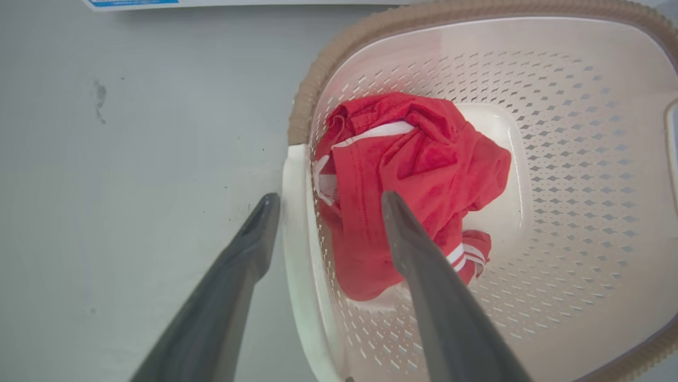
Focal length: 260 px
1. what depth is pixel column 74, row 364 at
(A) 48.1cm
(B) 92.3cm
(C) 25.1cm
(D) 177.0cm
(C) 25.1cm
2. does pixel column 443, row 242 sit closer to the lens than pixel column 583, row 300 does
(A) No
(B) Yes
(B) Yes
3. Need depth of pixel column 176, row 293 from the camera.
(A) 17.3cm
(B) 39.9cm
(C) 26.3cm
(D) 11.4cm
(C) 26.3cm
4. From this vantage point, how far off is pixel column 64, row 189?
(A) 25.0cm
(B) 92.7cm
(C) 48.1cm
(A) 25.0cm
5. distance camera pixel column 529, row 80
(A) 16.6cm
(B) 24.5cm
(B) 24.5cm
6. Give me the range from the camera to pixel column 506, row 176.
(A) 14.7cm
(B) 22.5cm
(B) 22.5cm
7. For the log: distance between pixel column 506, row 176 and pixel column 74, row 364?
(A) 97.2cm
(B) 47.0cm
(B) 47.0cm
